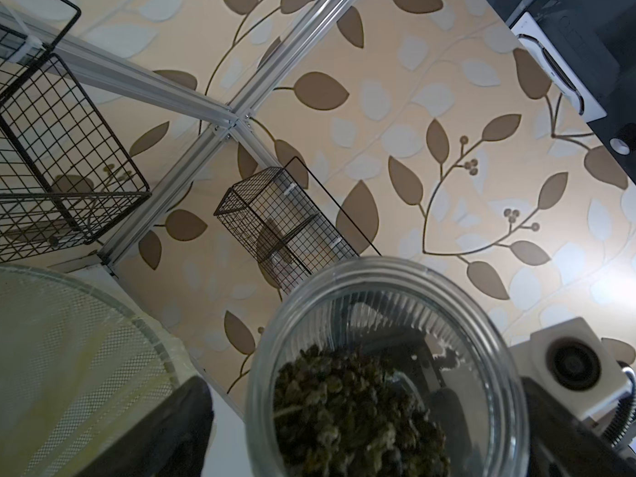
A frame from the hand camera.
**Question:** what sideways move puts the gripper in line with the jar @ (377, 305)? [meters] Return JSON. Count left as positive.
**Answer:** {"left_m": -0.005}

**Question:** How far ahead, along the approach direction, is the jar @ (377, 305) from the gripper fingers? [meters] Return JSON.
**Answer:** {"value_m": 0.012}

